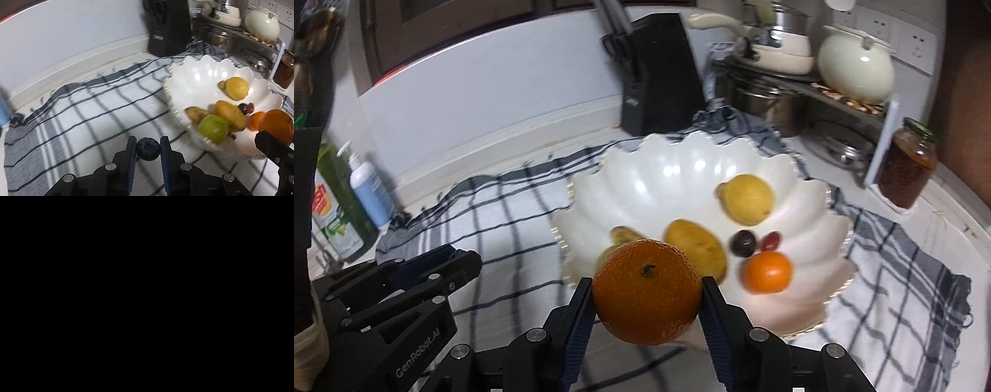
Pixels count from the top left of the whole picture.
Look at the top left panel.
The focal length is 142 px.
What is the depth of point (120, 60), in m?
0.454
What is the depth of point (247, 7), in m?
0.425
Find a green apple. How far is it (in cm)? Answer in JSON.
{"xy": [213, 128], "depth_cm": 18.8}
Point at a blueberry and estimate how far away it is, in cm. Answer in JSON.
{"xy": [147, 149], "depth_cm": 12.0}
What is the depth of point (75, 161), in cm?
20.6
